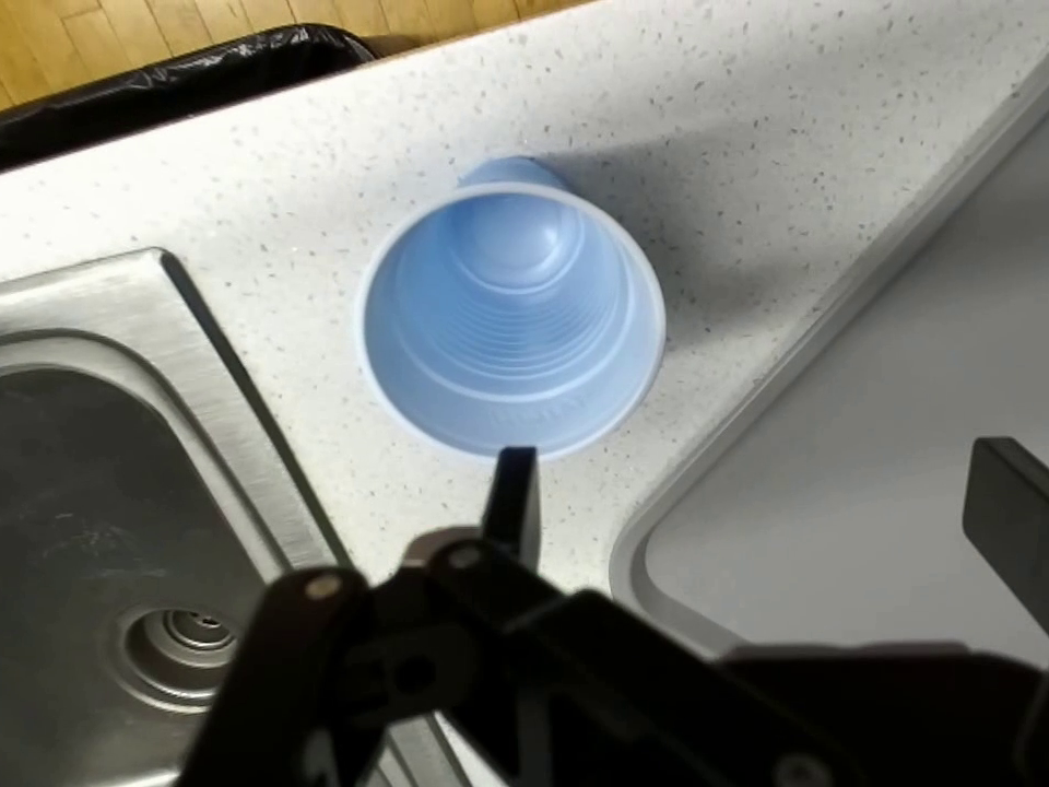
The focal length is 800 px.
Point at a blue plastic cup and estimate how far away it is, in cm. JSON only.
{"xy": [514, 326], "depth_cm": 32.7}
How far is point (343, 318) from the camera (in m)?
0.358
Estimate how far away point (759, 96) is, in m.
0.326
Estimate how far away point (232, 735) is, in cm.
8.1
